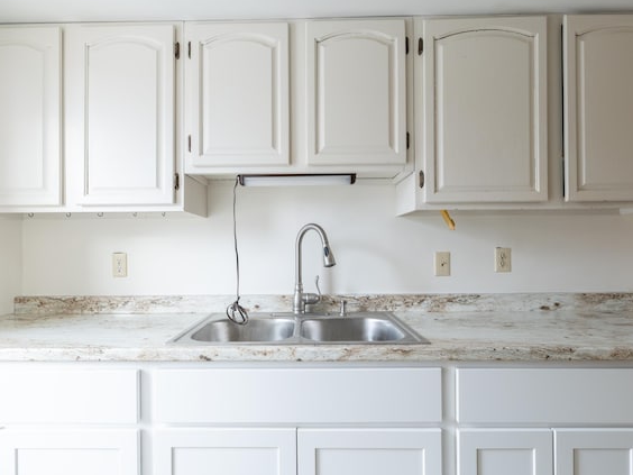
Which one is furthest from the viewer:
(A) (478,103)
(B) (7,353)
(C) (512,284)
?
(C) (512,284)

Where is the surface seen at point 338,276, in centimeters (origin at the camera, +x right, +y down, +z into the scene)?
(10, 18, 185)

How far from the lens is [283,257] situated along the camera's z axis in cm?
187

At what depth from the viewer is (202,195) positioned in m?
1.80

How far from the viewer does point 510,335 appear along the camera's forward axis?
4.31ft

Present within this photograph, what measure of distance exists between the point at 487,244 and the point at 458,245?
0.13 meters

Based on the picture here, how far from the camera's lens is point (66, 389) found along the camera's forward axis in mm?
1237

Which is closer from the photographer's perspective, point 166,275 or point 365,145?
point 365,145

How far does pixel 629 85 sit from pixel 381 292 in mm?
1212

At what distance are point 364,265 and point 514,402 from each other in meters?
0.85

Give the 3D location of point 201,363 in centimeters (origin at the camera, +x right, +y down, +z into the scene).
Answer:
(-34, 37, 122)

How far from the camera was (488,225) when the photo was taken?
1823 millimetres

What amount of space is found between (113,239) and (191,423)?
102 centimetres

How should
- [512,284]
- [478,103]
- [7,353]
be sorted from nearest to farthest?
[7,353] < [478,103] < [512,284]

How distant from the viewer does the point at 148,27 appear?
1.57m

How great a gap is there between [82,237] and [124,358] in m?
0.91

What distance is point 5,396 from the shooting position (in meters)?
1.25

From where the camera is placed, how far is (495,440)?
115cm

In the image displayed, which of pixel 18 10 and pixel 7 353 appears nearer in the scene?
pixel 7 353

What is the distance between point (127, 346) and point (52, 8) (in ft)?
4.13

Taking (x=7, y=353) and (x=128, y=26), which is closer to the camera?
(x=7, y=353)

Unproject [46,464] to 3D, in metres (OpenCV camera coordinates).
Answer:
(-0.80, 0.67, 1.24)

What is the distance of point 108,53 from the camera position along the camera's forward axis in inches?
62.1
